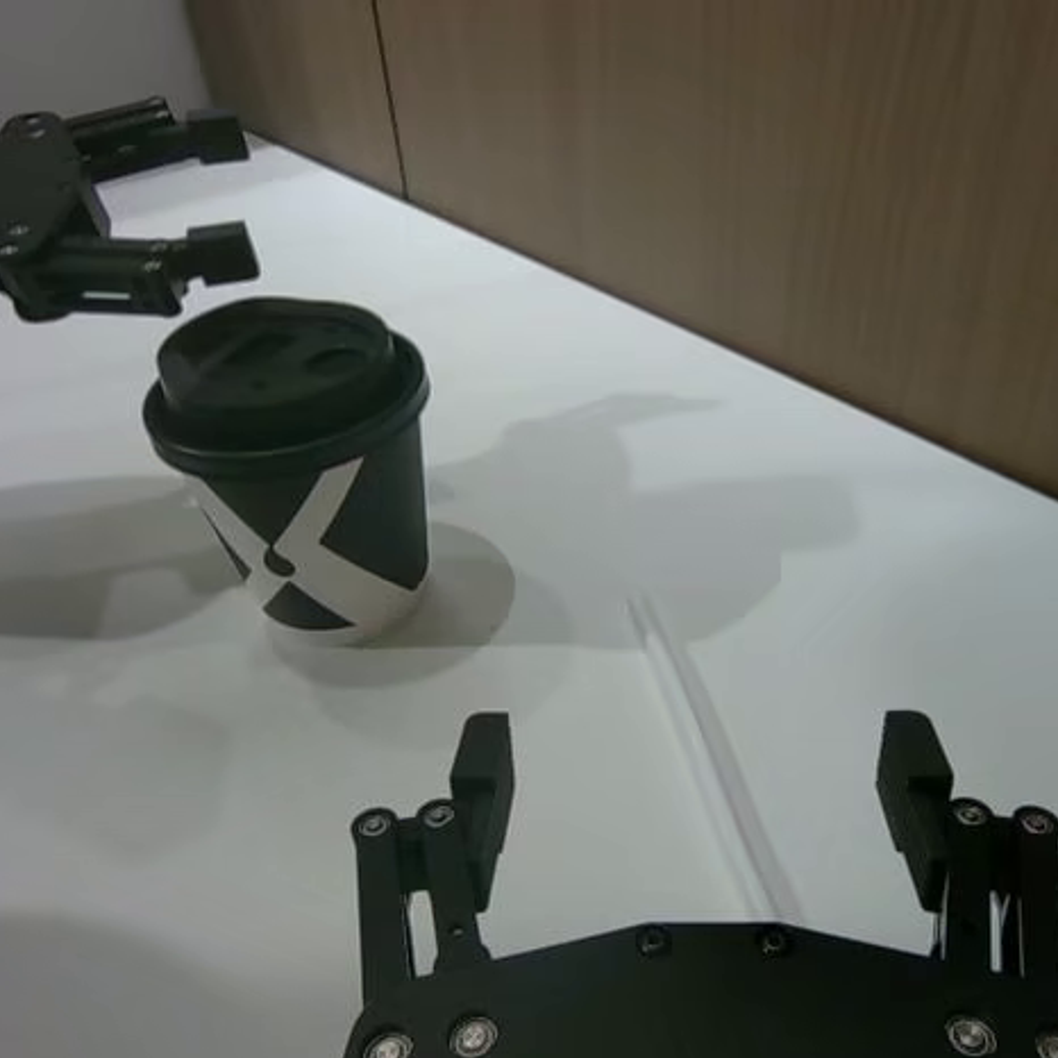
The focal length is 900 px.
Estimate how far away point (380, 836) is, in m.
0.147
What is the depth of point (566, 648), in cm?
33.1
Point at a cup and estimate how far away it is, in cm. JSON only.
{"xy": [284, 407], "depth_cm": 26.1}
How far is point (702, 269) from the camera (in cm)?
49.4
